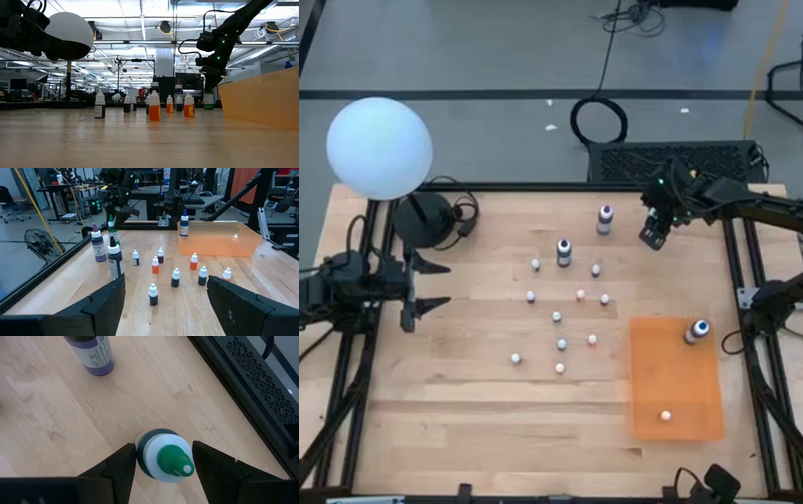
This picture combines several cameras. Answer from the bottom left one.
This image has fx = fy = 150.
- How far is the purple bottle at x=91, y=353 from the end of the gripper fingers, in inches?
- About 3.8 in.
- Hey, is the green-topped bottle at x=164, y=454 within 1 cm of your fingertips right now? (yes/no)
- no
